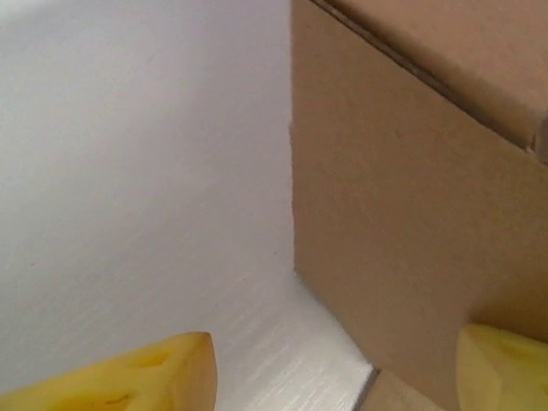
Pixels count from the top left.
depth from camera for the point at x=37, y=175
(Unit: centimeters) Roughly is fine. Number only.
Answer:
14
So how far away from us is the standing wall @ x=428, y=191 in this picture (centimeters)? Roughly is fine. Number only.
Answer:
8
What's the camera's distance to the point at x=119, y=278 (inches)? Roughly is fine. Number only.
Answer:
6
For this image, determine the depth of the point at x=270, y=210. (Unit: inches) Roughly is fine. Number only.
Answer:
6
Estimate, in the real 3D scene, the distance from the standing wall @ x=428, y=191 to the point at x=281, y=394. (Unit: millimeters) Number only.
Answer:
93
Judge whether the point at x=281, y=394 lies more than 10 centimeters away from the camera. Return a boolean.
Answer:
true
